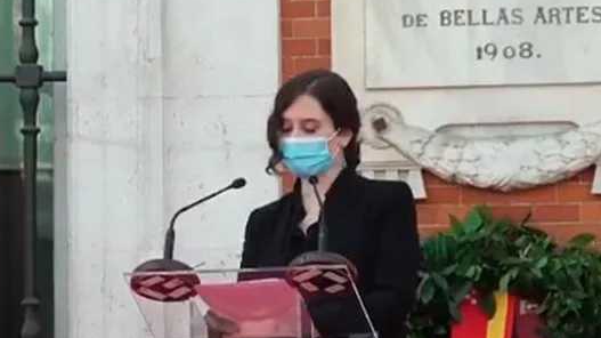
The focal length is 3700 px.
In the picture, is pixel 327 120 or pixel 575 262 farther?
pixel 575 262

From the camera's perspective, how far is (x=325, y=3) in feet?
43.3

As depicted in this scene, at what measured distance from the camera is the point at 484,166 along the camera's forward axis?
12963 mm

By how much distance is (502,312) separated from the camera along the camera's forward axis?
12820mm

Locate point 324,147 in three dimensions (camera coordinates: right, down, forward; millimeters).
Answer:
(60, -53, 9229)

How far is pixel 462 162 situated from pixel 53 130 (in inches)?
71.5

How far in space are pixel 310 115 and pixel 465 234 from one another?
357 cm

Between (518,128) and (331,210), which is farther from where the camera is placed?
(518,128)

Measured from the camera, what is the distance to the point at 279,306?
8631 millimetres

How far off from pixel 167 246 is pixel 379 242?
72 cm

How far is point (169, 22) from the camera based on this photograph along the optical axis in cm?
1325

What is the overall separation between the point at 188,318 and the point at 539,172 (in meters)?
4.16

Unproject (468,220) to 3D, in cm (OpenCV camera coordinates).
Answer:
(58, 18, 1287)

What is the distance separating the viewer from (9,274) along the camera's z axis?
13997mm

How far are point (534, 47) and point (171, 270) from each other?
15.6 feet

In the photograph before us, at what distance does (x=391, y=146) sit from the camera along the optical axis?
42.6 ft

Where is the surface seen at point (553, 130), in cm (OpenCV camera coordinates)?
(89, -13, 1301)

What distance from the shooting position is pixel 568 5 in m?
13.0

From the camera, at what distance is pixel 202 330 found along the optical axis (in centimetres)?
890

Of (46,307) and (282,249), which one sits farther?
(46,307)

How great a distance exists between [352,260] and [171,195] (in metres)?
4.09
